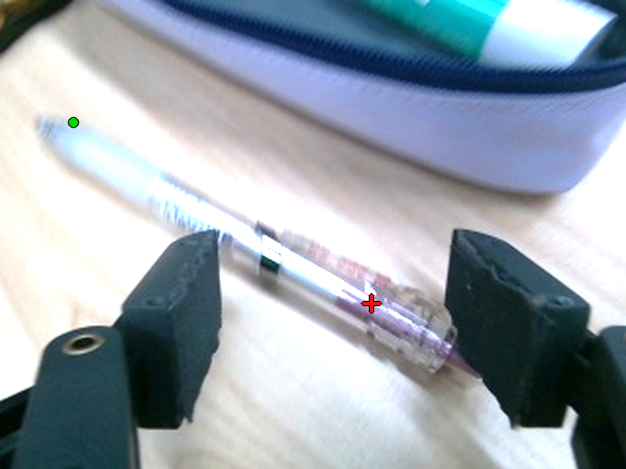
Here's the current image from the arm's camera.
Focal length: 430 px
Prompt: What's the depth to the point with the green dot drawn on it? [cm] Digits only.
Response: 14.1

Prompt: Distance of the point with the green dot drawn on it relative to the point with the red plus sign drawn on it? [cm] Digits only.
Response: 11.7

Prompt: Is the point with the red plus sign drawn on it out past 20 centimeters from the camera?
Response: no

